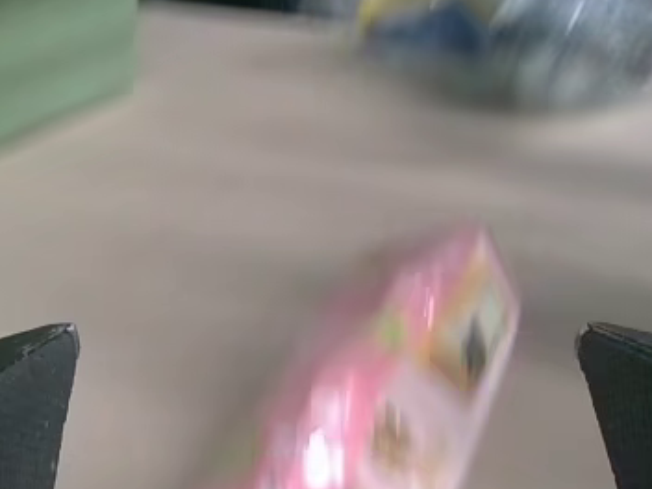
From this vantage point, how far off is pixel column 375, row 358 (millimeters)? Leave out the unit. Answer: 203
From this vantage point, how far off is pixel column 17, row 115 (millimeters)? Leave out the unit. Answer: 507
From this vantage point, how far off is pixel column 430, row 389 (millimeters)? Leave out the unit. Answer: 217
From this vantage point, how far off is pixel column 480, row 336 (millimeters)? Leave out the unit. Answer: 249
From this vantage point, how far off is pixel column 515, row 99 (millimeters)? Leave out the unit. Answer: 526
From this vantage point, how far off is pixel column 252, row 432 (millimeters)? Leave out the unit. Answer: 177
